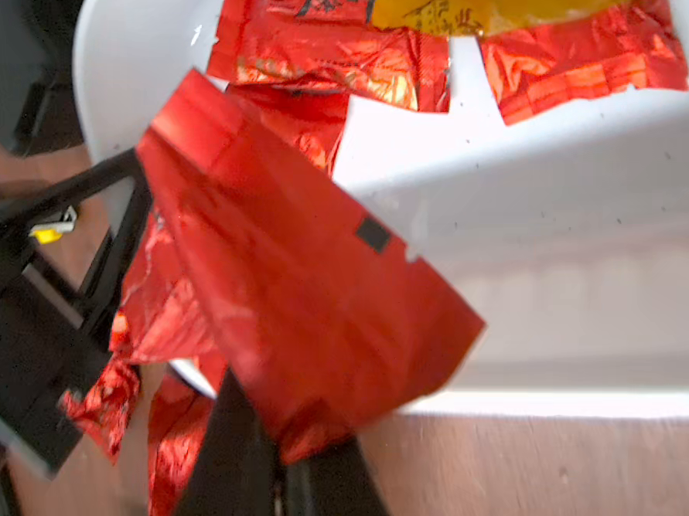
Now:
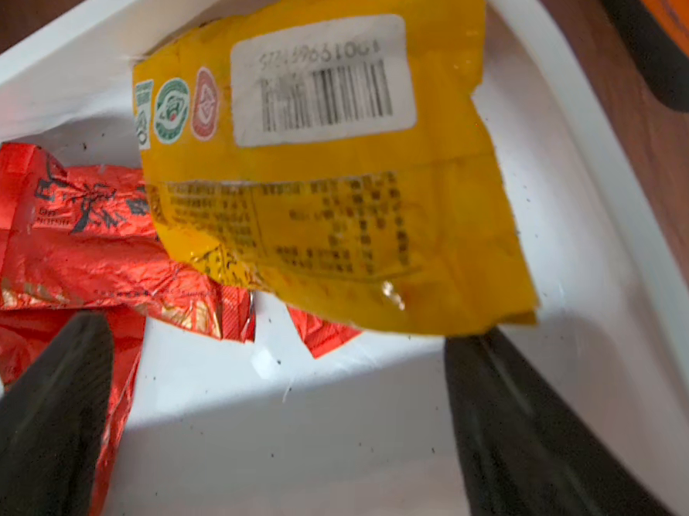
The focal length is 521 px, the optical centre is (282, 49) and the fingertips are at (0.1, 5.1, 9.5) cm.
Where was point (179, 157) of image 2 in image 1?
out of view
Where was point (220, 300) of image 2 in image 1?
[419, 79]
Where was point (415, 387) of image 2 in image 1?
[603, 163]
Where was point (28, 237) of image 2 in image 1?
[261, 20]
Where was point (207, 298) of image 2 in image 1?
[408, 74]
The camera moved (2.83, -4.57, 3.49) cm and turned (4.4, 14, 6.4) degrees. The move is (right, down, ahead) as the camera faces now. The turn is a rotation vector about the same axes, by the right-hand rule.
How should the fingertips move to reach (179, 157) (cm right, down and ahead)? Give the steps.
Match in image 1: out of view, so can't triangulate
Depth by eye ≈ 12.1 cm
Right of the camera ≈ -2.4 cm
Down from the camera ≈ 2.3 cm
From the fingertips = (right, down, depth) - fingertips = (-2.4, 2.3, 12.1) - (0.1, 5.1, 9.5) = (-2.5, -2.8, 2.6) cm
If I closed now, would that point be between the fingertips? no
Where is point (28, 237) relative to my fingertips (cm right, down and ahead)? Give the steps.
Match in image 1: (261, 20)
Lens distortion: small, but non-square pixels can throw off triangulation
Depth by eye ≈ 17.1 cm
Right of the camera ≈ -8.3 cm
Down from the camera ≈ 5.8 cm
From the fingertips = (right, down, depth) - fingertips = (-8.3, 5.8, 17.1) - (0.1, 5.1, 9.5) = (-8.4, 0.7, 7.6) cm
If I closed now, would that point be between the fingertips? no
